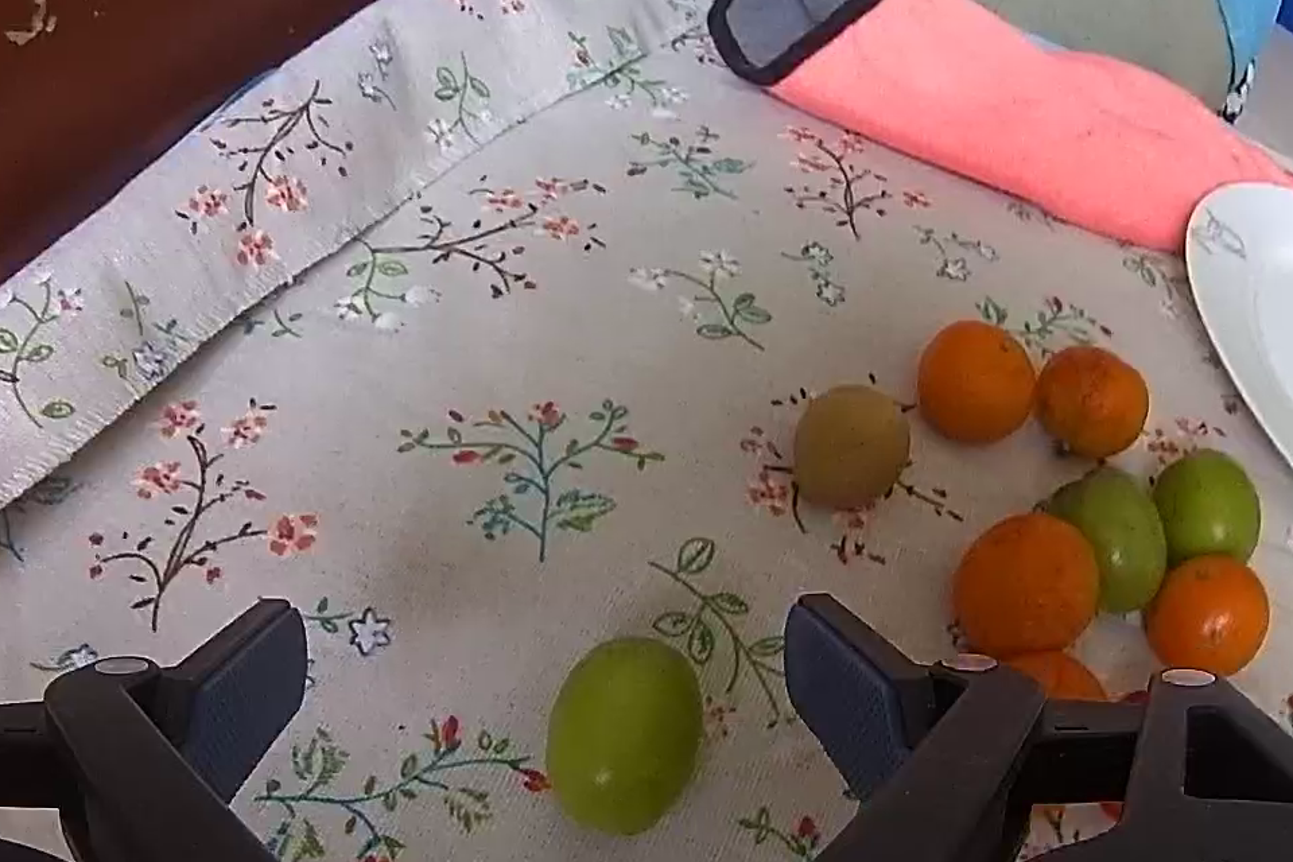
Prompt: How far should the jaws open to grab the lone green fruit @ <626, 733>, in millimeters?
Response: 28 millimeters

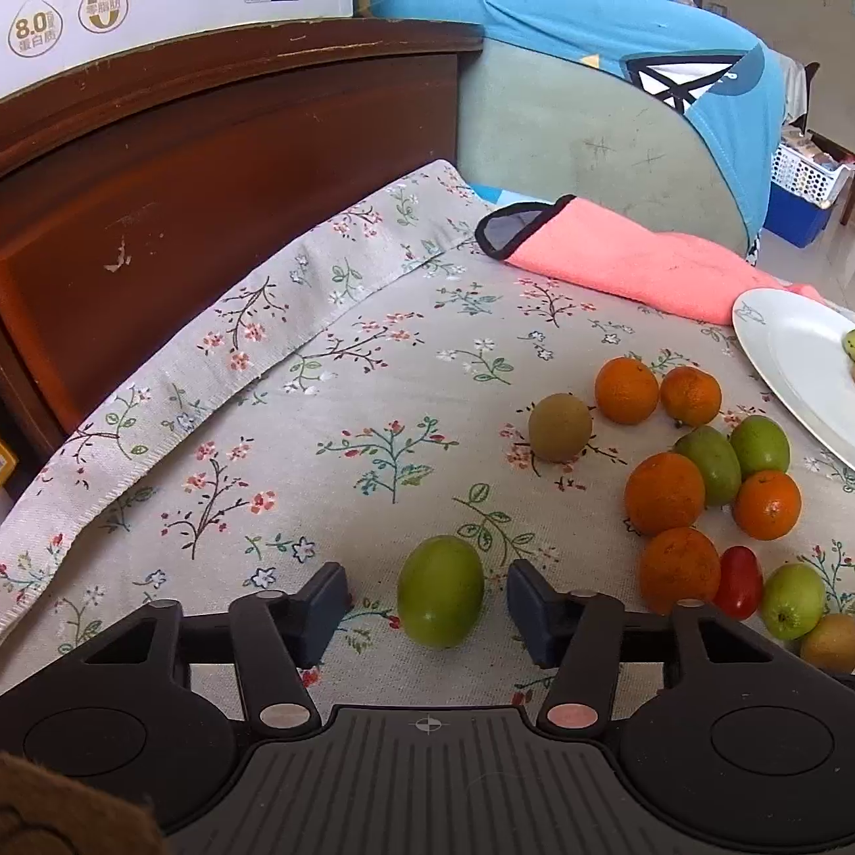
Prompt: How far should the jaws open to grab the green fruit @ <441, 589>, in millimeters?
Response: 27 millimeters

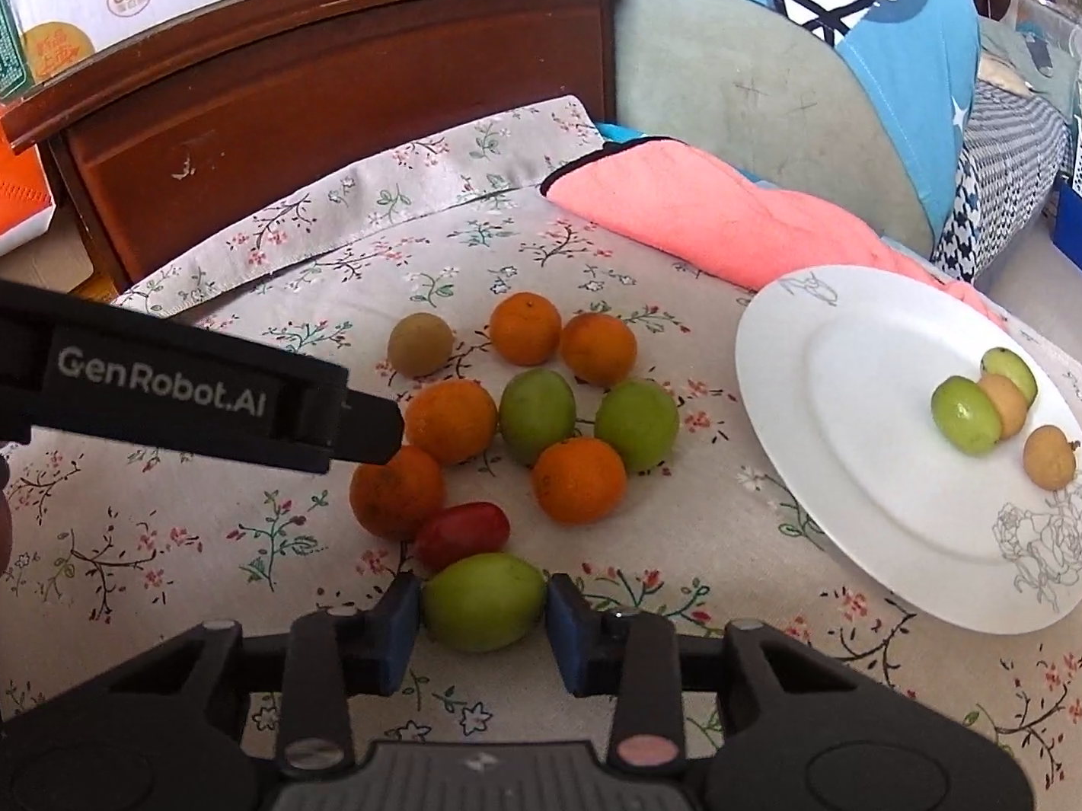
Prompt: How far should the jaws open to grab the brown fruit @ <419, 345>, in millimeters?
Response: 28 millimeters

